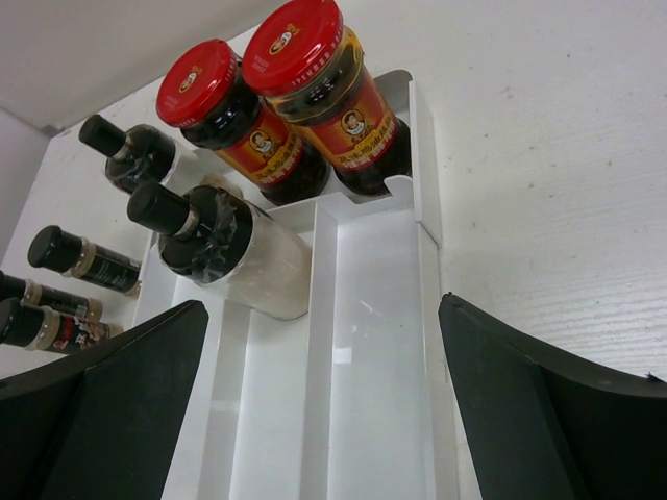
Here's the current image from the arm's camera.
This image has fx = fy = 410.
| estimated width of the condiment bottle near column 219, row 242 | 6 centimetres |
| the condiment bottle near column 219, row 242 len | 13 centimetres |
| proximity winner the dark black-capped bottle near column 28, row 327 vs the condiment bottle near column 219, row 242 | The condiment bottle |
